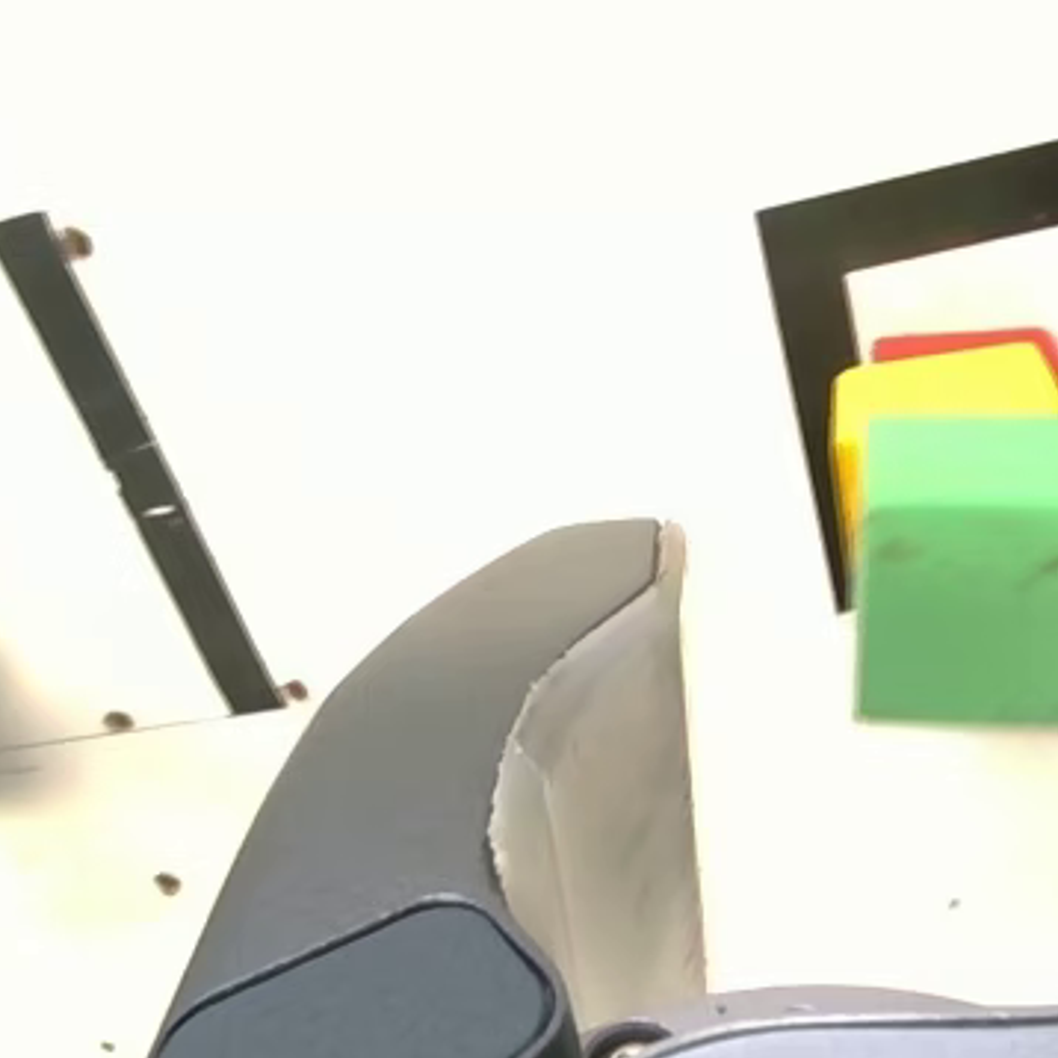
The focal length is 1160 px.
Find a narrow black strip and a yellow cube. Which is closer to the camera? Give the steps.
Narrow black strip: pixel (25, 246), depth ≈ 29.1 cm
Yellow cube: pixel (1006, 379), depth ≈ 22.4 cm
Compare the depths: 22.4 < 29.1
Answer: yellow cube
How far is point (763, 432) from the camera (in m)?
0.29
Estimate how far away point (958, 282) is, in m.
0.27
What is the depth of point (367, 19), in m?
0.26
